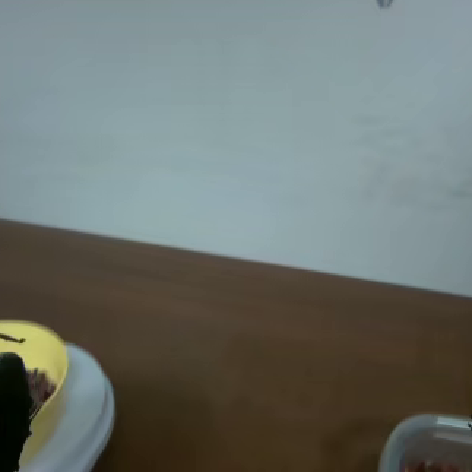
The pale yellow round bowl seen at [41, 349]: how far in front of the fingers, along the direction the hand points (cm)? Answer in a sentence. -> The forward distance from the fingertips along the tool axis to the pale yellow round bowl seen at [41, 349] is 21 centimetres.
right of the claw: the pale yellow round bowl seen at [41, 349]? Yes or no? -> No.
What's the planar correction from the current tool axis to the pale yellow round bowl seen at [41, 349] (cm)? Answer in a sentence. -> In the gripper frame, pointing the fingers straight at the pale yellow round bowl seen at [41, 349] calls for a shift of 17 centimetres left and 18 centimetres down.
